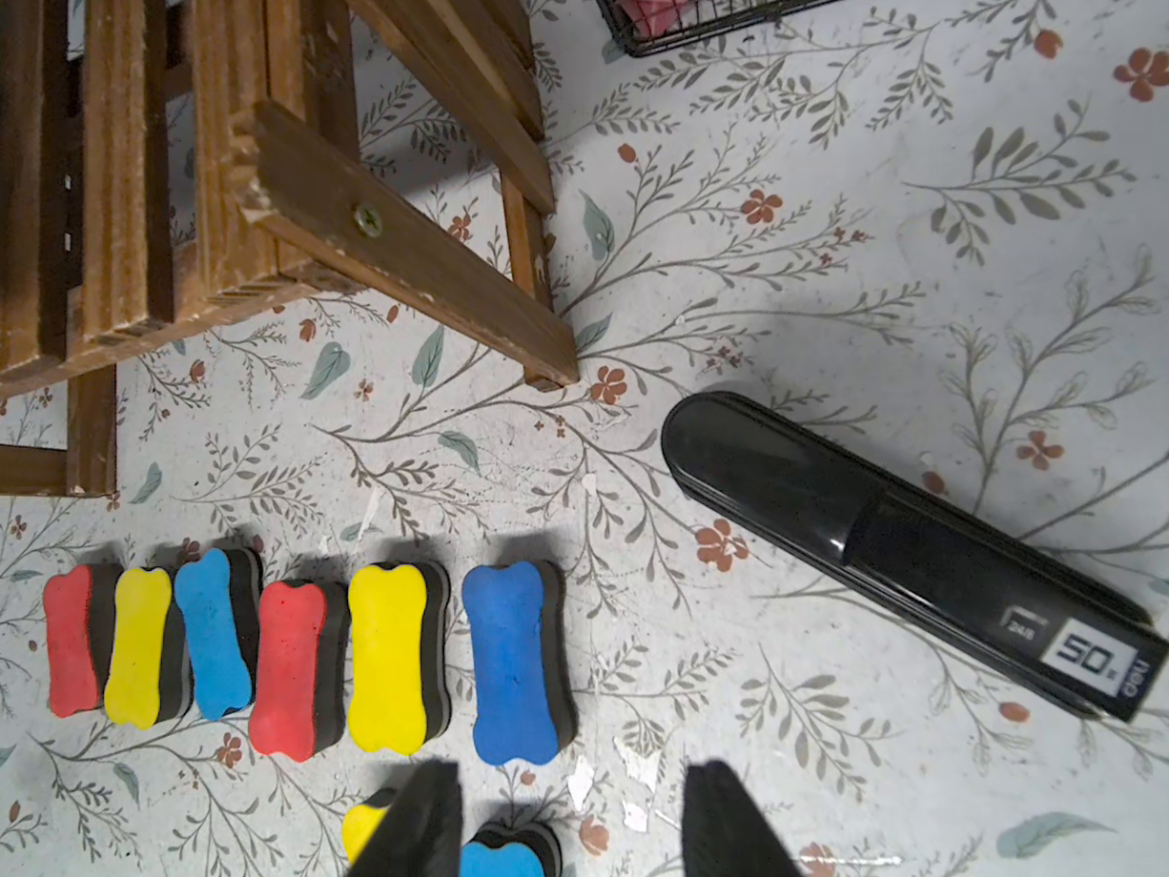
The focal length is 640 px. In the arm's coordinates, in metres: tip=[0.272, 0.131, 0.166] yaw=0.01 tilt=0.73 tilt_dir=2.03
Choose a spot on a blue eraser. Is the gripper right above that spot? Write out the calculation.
Blue eraser: at (513, 596)
Where the gripper would land: (731, 651)
Gap right in the picture ≈ -0.080 m
Gap up in the picture ≈ 0.018 m
Picture right, in the arm's axes = (cos(yaw), sin(yaw)) = (cos(0.01), sin(0.01)) = (1.000, 0.010)
Picture up, in the arm's axes = (-sin(yaw), cos(yaw)) = (-0.010, 1.000)
Move = gap right × picture right + gap up × picture up = -0.080 × (1.000, 0.010) + 0.018 × (-0.010, 1.000) = (-0.080, 0.017) m
Goal = tip + move = (0.272, 0.131) + (-0.080, 0.017) = (0.192, 0.148) m
Length of the move = √((-0.080)² + 0.017²) = 0.082 m
Lined up (within 0.02 m)? 0.082 ≥ 0.02, so no
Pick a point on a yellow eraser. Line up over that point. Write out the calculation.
Yellow eraser: at (399, 715)
Where the gripper would land: (731, 651)
Gap right in the picture ≈ -0.132 m
Gap up in the picture ≈ -0.029 m
Picture right, in the arm's axes = (cos(yaw), sin(yaw)) = (cos(0.01), sin(0.01)) = (1.000, 0.010)
Picture up, in the arm's axes = (-sin(yaw), cos(yaw)) = (-0.010, 1.000)
Move = gap right × picture right + gap up × picture up = -0.132 × (1.000, 0.010) + (-0.029) × (-0.010, 1.000) = (-0.132, -0.030) m
Goal = tip + move = (0.272, 0.131) + (-0.132, -0.030) = (0.140, 0.101) m
Length of the move = √((-0.132)² + (-0.030)²) = 0.135 m
Lined up before the move (within 0.02 m)? 0.135 ≥ 0.02, so no
